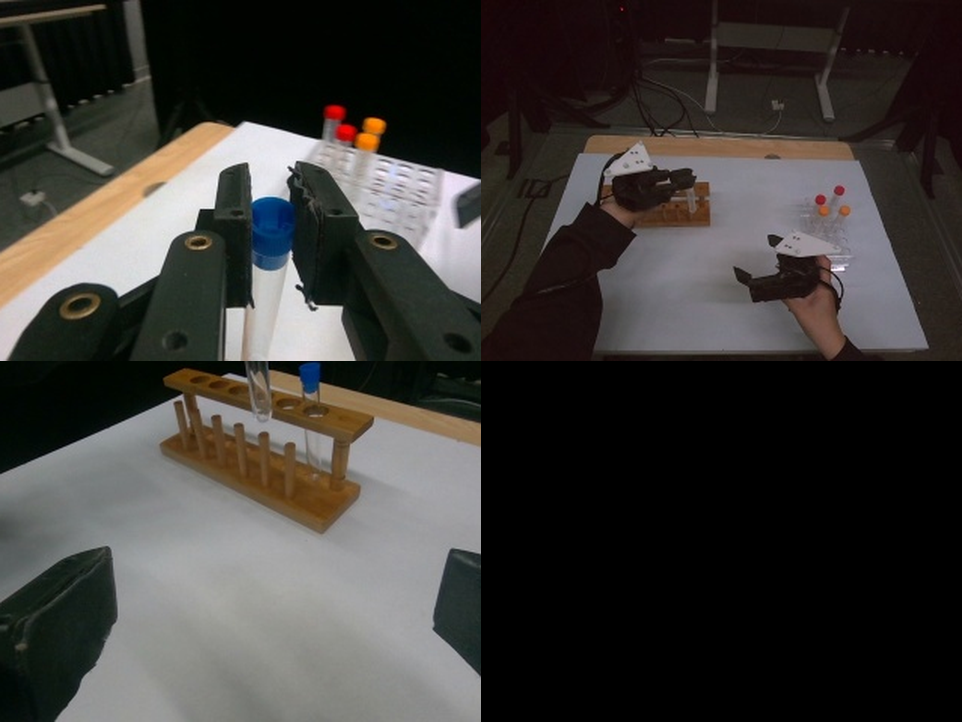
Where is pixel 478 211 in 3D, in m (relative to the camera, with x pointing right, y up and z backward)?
(0.169, -0.022, -0.229)

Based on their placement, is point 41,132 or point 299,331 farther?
point 41,132

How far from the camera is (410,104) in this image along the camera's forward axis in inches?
36.40

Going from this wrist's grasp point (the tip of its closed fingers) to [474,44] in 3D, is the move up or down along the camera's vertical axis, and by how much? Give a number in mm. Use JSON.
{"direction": "up", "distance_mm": 333}

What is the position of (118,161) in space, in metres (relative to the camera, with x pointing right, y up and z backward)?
(-0.633, 0.097, -1.686)

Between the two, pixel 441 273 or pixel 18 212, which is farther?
pixel 18 212

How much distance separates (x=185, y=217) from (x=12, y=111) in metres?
1.504

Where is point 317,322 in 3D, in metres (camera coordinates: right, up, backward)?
(0.073, -0.135, -0.308)

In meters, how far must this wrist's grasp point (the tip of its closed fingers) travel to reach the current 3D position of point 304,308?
0.244

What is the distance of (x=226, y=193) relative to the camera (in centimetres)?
9.0

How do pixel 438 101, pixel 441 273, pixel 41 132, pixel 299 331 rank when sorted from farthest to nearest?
1. pixel 41 132
2. pixel 438 101
3. pixel 441 273
4. pixel 299 331

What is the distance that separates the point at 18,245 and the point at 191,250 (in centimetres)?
44.0

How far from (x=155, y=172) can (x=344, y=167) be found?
0.309 meters

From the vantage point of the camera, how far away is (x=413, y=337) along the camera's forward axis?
4.7 centimetres

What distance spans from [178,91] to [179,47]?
0.214m

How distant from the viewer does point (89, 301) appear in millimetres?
58

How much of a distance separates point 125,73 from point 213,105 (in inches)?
51.59

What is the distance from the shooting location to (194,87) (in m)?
1.503

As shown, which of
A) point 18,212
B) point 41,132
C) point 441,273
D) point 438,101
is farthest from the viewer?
point 41,132

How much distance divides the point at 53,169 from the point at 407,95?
1579 millimetres

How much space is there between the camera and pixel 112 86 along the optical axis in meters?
2.400

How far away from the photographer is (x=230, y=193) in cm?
8.9

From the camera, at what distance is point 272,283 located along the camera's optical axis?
0.110 meters

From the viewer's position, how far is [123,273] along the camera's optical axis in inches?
13.86

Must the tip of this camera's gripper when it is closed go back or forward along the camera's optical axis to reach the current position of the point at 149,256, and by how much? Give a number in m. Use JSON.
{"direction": "forward", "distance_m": 0.259}

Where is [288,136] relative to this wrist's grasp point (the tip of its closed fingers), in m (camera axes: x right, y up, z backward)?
(0.080, 0.091, -0.504)

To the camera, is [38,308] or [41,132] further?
[41,132]
